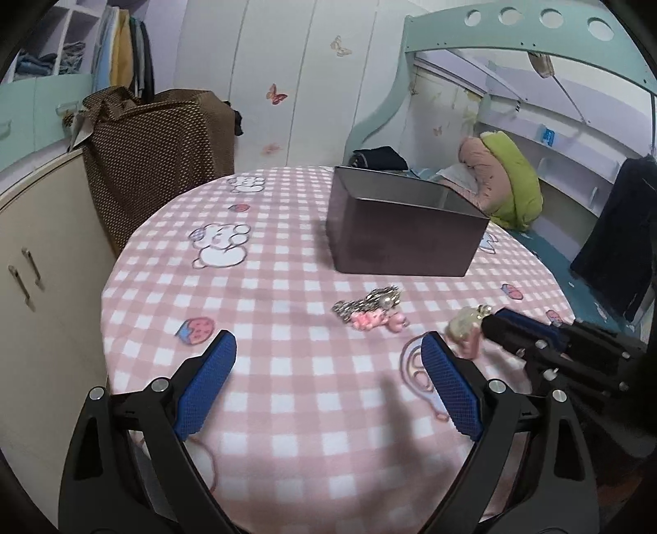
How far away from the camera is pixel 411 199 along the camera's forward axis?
28.1 cm

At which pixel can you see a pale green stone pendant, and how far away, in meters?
[464, 323], 0.171 meters

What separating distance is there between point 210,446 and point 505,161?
1.694 meters

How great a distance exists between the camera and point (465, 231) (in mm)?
205

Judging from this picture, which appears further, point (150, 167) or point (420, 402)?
point (150, 167)

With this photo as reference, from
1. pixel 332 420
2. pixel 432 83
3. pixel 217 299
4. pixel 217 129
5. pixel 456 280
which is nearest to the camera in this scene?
pixel 332 420

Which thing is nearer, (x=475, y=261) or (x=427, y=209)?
(x=427, y=209)

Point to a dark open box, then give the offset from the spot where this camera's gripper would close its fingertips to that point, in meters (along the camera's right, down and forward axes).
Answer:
(407,242), offset (0.066, -0.052, 0.074)

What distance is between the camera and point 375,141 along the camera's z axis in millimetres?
1559

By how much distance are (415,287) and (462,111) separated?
2.082 metres

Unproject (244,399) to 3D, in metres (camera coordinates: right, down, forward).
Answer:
(-0.044, 0.071, 0.113)

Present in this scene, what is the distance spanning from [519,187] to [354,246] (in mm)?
1495

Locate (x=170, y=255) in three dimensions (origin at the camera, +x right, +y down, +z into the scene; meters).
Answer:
(-0.145, -0.008, 0.198)

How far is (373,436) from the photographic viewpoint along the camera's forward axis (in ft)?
0.346

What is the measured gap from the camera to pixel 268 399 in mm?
116

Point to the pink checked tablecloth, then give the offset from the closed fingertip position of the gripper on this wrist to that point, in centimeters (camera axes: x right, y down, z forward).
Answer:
(288, 411), offset (-2.1, 4.1, -1.8)

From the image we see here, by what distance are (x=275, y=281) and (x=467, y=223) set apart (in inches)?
6.80

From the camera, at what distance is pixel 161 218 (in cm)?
25.1

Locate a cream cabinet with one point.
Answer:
(45, 267)

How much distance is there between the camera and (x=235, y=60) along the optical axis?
1.001 m

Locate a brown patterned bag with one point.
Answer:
(156,164)

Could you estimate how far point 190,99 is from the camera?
740mm
